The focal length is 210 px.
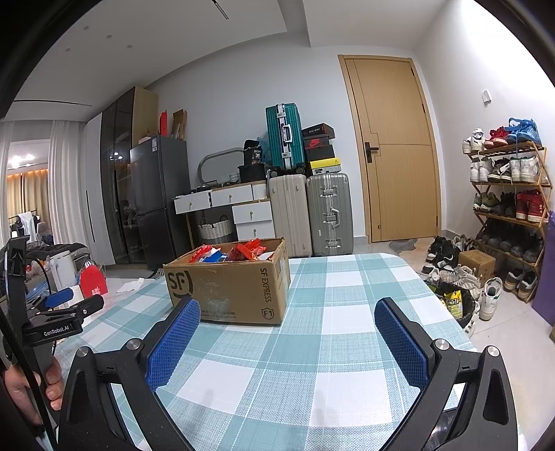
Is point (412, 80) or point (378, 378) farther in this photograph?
point (412, 80)

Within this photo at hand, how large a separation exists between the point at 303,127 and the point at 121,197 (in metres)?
2.273

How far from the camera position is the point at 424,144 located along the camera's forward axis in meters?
1.850

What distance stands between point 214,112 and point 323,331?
2549 millimetres

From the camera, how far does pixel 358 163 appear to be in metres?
2.019

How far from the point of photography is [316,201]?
1.685 m

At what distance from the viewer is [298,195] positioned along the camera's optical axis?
1.702m

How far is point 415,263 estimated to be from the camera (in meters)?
1.448

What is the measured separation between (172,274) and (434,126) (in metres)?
2.752

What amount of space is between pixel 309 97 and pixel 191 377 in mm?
2432

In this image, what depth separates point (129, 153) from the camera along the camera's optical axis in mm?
1832

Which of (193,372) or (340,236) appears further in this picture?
(340,236)

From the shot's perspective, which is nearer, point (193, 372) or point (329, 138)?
point (193, 372)

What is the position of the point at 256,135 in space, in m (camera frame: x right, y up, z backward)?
(-0.315, 1.104, -2.066)

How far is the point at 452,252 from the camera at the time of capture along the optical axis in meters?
1.240

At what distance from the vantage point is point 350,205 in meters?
1.649

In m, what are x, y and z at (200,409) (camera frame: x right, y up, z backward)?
(-0.083, -0.164, -0.144)

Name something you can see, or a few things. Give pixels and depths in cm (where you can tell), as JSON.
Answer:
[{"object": "bin", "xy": [454, 305], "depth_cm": 46.4}, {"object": "cloth", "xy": [312, 375], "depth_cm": 18.4}, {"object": "shoe rack", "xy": [510, 194]}]
